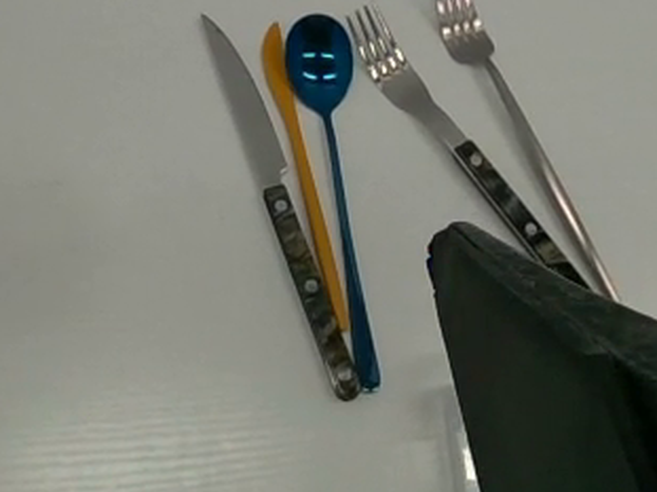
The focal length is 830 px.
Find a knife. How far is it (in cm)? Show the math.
Location: (246, 102)
Endpoints: (219, 28), (353, 397)
Size in pixels = √((353 - 219)² + (397 - 28)²) = 393 px
Actual size ≈ 22.2 cm
Depth = focal length × actual size / size in pixels = 830 × 22.2 / 393 = 46.9 cm
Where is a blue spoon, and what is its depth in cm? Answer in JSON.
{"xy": [317, 43], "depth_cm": 46.6}
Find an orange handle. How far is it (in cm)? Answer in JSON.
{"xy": [275, 53], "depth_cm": 48.5}
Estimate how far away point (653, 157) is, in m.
0.461
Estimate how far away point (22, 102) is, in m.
0.469
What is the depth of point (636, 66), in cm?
48.9
